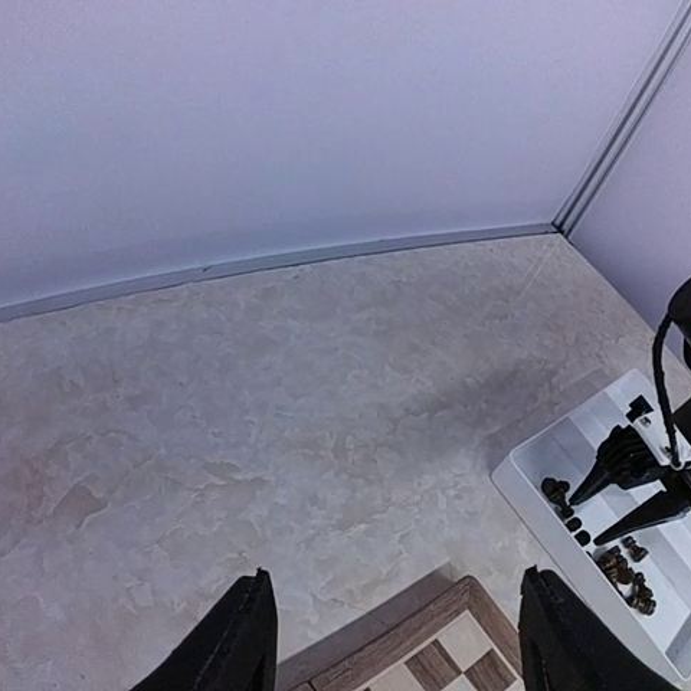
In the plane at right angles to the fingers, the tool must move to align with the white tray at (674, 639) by 0.266 metres right and 0.323 metres down.
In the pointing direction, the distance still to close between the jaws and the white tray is 0.148 metres.
